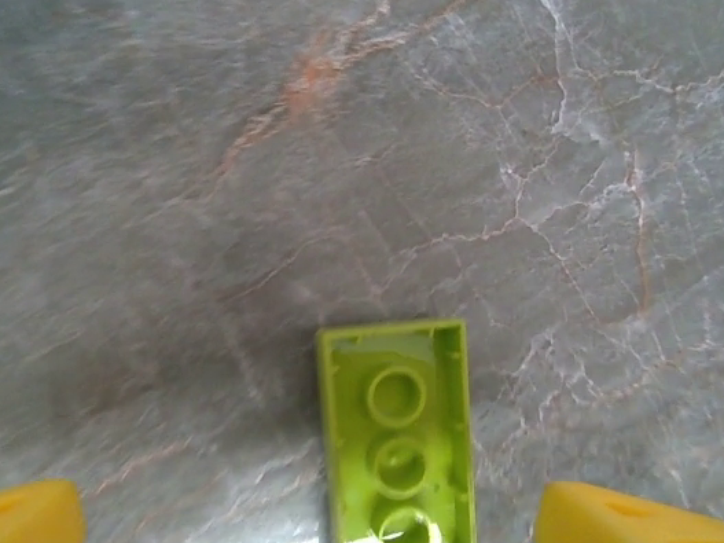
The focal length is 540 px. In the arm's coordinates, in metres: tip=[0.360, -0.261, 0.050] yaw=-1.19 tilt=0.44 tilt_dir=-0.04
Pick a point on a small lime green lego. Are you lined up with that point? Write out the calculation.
Small lime green lego: at (394, 397)
Spot straight below the gripper: (281, 446)
Error right in the image ~ 0.025 m
Error up in the image ~ 0.013 m
Image right, in the arm's axes = (cos(yaw), sin(yaw)) = (cos(-1.19), sin(-1.19)) = (0.372, -0.928)
Image up, in the arm's axes = (-sin(yaw), cos(yaw)) = (0.928, 0.372)
Move = error right * image right + error up * image up = 0.025 * (0.372, -0.928) + 0.013 * (0.928, 0.372) = (0.021, -0.018) m
New position = tip + move = (0.360, -0.261) + (0.021, -0.018) = (0.381, -0.279) m
Distance to move = sqrt(0.021**2 + (-0.018)**2) = 0.028 m
Lined up (within 0.02 m)? 0.028 >= 0.02, so no
